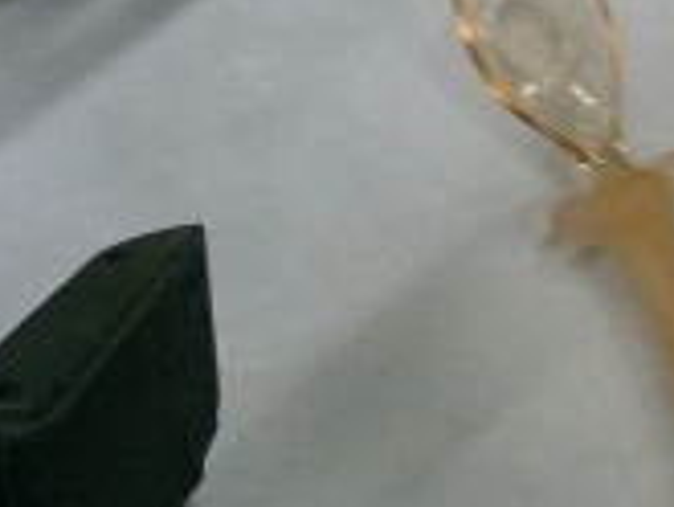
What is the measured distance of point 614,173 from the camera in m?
0.145

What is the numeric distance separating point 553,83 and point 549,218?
0.086 ft

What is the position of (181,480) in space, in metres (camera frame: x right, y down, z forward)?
(-0.015, 0.022, 0.091)

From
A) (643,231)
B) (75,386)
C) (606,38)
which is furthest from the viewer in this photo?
(606,38)

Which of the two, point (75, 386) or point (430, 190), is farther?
point (430, 190)

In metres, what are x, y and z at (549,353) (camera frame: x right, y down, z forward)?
(0.036, 0.017, 0.147)

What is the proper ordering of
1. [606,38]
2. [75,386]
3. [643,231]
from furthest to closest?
1. [606,38]
2. [643,231]
3. [75,386]

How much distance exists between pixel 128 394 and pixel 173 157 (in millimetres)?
83

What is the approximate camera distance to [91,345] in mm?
76

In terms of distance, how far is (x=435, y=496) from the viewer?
0.464 ft

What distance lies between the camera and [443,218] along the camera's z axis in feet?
0.504

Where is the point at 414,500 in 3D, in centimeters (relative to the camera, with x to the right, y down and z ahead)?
(1.3, 3.9, 14.1)

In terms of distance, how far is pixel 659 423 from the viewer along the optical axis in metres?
0.144

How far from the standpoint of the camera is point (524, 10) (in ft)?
0.537

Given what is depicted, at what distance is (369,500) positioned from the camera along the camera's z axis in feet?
0.465

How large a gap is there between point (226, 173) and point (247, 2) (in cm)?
3.4

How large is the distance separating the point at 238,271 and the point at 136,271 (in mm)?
63

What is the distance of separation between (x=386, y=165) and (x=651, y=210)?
46 mm

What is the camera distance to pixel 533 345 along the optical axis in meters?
0.148

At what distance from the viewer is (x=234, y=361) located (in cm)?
14.8

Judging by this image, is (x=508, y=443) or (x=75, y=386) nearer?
(x=75, y=386)
